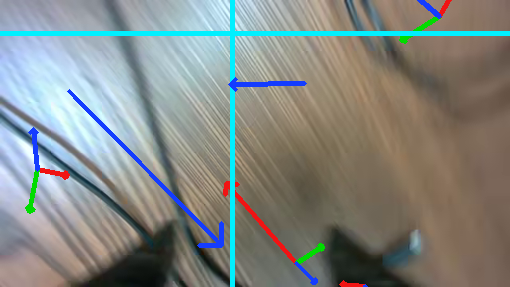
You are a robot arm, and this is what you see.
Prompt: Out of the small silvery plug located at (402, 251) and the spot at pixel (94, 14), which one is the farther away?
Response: small silvery plug located at (402, 251)

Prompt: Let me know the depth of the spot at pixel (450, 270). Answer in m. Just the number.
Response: 0.188

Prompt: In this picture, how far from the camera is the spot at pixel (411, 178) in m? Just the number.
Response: 0.176

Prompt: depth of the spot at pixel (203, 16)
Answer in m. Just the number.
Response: 0.156

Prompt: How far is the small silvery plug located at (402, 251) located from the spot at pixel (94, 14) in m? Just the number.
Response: 0.257

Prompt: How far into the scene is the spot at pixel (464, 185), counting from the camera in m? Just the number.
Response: 0.178

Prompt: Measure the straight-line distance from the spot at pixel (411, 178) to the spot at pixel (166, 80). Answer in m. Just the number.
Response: 0.175

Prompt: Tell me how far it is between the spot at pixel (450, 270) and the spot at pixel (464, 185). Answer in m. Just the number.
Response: 0.065

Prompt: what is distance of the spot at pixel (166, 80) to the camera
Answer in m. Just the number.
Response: 0.161

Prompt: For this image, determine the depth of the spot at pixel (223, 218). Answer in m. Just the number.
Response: 0.176

